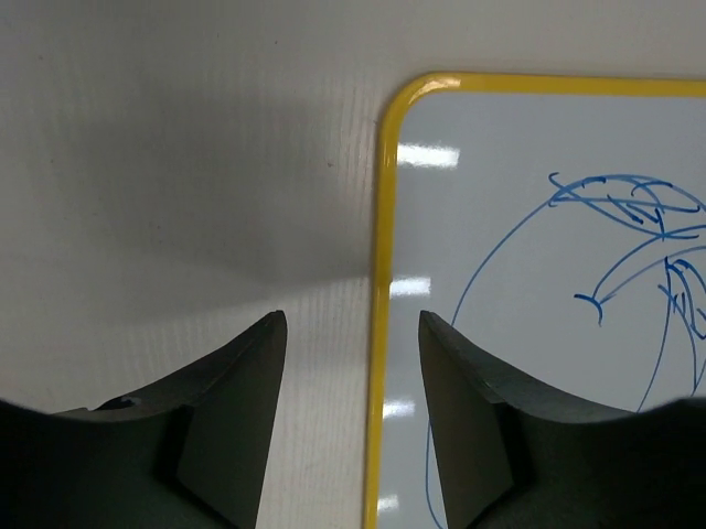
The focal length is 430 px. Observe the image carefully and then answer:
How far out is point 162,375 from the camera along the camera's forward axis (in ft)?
0.541

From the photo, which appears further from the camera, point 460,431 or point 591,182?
point 591,182

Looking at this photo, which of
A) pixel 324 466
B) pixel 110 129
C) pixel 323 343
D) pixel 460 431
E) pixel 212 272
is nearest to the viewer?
pixel 460 431

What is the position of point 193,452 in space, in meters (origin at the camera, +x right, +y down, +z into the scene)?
(-0.025, 0.027, 0.065)

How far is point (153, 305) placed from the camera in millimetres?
154

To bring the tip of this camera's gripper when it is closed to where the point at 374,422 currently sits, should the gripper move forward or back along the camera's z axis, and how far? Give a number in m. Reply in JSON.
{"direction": "forward", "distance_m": 0.047}

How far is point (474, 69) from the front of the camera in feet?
0.491

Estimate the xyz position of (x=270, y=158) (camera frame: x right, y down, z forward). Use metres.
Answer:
(-0.029, -0.038, 0.145)

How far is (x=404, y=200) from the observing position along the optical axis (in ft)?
0.529

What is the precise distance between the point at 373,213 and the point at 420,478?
14.2cm

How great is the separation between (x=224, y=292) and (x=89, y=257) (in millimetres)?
45

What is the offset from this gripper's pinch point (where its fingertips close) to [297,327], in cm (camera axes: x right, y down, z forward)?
(-2.2, 0.5, 2.1)

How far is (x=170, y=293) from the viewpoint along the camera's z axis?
0.154m

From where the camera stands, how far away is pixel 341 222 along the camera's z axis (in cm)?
15.9

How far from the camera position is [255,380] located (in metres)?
0.104

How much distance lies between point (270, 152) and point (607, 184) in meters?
0.138

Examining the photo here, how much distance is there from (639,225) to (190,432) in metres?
0.202

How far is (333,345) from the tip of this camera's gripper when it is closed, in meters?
0.032

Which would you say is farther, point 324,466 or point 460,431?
point 324,466

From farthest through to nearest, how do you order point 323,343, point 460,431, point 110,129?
point 323,343 → point 110,129 → point 460,431

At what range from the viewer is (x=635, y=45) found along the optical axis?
0.527 ft

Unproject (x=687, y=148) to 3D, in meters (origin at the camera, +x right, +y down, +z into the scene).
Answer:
(0.141, -0.053, 0.183)

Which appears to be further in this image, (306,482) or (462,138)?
(306,482)

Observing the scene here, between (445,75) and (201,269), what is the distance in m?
0.108

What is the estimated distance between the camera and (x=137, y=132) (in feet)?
0.436

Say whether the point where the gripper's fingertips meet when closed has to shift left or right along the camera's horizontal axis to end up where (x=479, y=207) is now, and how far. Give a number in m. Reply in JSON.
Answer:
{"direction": "right", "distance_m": 0.050}

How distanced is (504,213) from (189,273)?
4.83 inches
